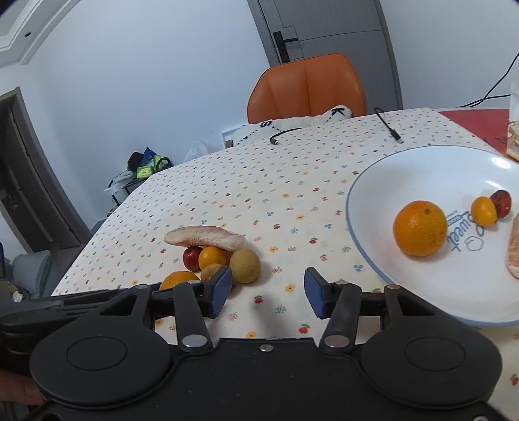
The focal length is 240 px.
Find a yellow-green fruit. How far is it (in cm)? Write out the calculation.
Position in the image: (244, 263)
Edges: (239, 249), (250, 282)
Size in the image = √((250 - 239)² + (282 - 249)²) = 35 px
Physical size ≈ 2.8 cm
Depth = focal length × physical size / size in the image = 240 × 2.8 / 35 = 19.2 cm
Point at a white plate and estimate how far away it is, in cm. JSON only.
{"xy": [465, 278], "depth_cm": 12.3}
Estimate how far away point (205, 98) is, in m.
1.60
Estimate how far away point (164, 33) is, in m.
1.29
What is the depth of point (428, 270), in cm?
14.2
